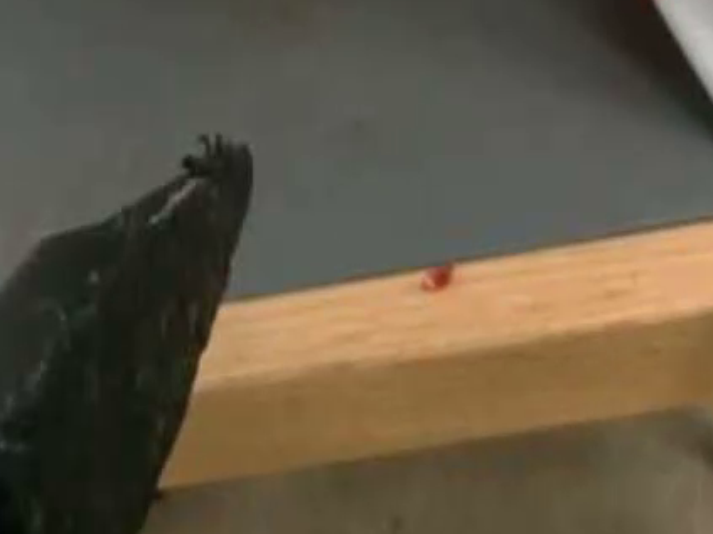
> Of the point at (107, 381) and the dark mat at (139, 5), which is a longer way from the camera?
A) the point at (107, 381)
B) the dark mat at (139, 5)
B) the dark mat at (139, 5)
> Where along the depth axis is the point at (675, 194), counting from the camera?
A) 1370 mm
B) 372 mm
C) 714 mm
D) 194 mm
D) 194 mm
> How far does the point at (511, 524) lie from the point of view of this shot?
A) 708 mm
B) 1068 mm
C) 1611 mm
B) 1068 mm
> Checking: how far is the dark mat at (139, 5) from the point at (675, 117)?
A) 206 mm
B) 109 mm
A) 206 mm
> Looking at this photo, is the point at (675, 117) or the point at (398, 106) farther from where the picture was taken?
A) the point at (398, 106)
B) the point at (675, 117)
A) the point at (398, 106)
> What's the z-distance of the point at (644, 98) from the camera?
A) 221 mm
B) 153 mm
A) 221 mm
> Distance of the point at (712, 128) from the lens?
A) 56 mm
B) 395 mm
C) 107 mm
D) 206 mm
D) 206 mm
